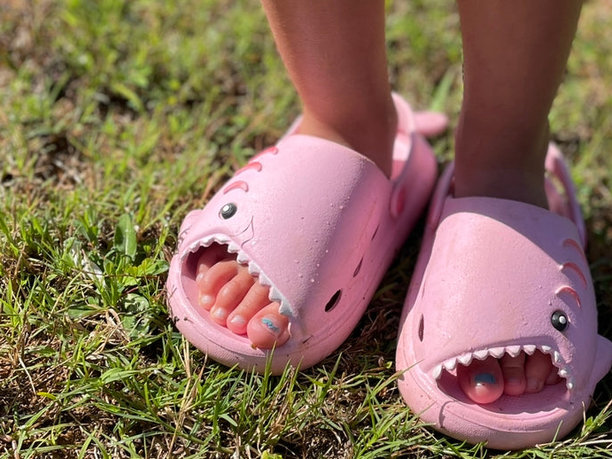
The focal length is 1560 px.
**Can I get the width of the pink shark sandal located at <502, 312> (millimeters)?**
87mm.

